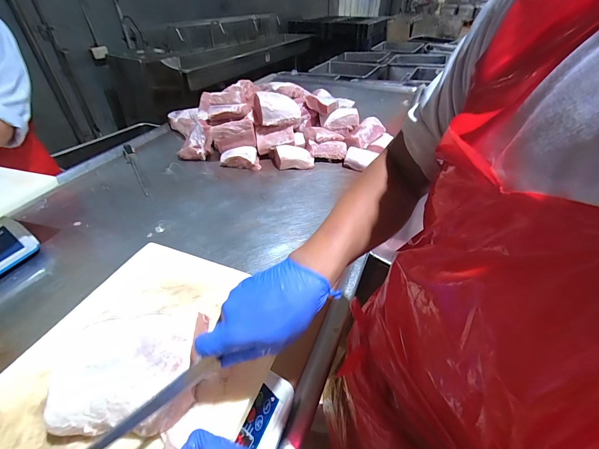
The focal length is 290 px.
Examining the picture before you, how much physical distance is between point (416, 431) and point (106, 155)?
144.2 centimetres

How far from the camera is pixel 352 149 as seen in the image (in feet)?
3.722

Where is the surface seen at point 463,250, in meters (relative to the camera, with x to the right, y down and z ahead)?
(0.118, 0.019, 0.208)

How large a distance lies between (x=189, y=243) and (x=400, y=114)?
143.5cm

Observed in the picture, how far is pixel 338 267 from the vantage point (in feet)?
0.985

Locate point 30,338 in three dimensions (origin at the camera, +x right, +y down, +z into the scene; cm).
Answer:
(-58.5, 24.7, 62.7)

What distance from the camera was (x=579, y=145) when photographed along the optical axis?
0.150 meters

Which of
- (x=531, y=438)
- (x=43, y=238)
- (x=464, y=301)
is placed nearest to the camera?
(x=531, y=438)

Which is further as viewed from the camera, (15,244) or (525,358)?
(15,244)

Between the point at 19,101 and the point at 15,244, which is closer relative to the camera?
the point at 15,244

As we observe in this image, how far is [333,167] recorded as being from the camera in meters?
1.158

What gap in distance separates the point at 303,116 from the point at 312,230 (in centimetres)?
58.2

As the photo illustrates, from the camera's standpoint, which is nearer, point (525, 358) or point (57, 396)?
point (525, 358)

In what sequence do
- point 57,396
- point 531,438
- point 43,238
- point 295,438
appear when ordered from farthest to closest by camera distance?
point 43,238, point 295,438, point 57,396, point 531,438

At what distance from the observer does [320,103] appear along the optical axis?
3.948 feet

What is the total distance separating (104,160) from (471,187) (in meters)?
1.414

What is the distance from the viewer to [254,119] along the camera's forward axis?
1148mm

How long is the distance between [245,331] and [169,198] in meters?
0.832

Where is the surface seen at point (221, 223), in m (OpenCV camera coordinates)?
(-0.236, -0.004, 0.872)

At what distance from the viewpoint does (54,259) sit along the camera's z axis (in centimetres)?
78.2

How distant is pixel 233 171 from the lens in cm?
113.3

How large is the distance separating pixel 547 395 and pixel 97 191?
1.263 metres

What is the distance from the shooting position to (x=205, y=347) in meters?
0.278
